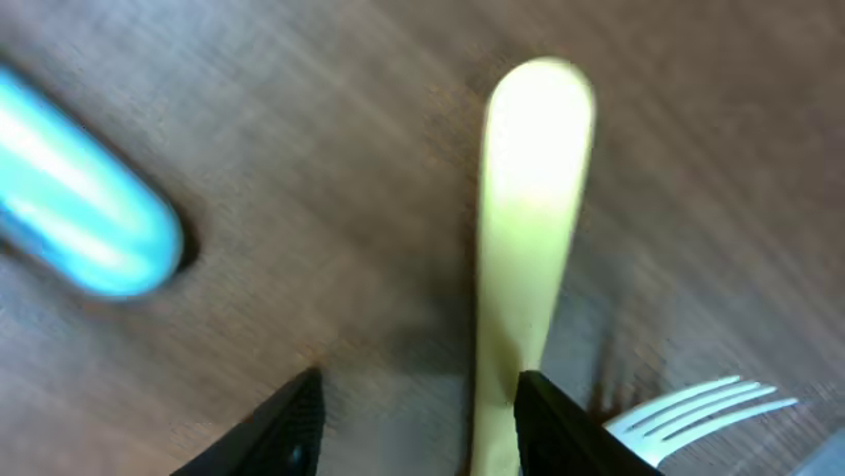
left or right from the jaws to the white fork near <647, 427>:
right
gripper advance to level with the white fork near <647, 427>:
1.3cm
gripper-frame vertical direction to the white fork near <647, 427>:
down
